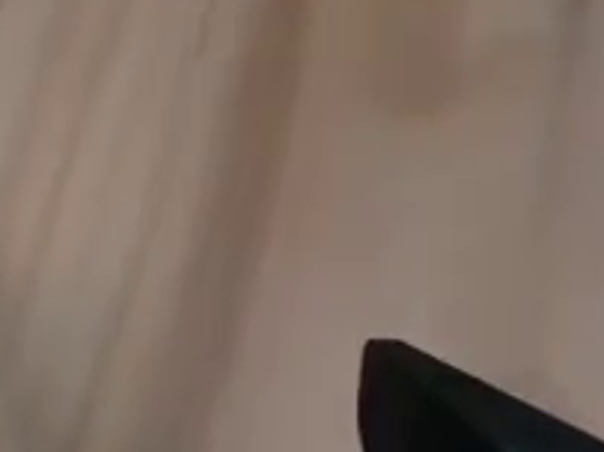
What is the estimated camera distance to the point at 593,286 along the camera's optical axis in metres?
0.447

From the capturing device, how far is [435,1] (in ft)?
1.548

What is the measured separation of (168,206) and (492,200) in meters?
0.143

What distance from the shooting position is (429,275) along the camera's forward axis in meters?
0.430

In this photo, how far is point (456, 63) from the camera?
18.28 inches

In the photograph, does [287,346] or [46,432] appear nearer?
[46,432]

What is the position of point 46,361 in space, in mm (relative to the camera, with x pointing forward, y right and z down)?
(378, -103, 55)

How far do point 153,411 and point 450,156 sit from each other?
0.575ft

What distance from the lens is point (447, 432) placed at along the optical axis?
9.0 cm

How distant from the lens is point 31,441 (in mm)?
368

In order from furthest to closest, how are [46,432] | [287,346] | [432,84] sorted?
[432,84] → [287,346] → [46,432]

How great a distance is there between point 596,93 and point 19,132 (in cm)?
26.4

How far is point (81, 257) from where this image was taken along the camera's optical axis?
0.395m

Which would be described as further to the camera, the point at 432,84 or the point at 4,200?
the point at 432,84

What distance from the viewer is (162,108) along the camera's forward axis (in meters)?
0.423

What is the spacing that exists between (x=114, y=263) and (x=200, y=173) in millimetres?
55

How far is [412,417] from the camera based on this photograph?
0.097 m

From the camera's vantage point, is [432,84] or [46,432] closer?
[46,432]

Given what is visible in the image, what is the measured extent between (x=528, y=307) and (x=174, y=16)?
200mm

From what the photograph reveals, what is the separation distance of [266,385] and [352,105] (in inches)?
5.24

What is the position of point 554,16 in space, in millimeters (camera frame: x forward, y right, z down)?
(484, 115, -99)

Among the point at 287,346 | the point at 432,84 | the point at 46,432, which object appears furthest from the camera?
the point at 432,84

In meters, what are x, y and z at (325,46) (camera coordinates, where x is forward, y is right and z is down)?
(0.452, 0.009, -0.082)
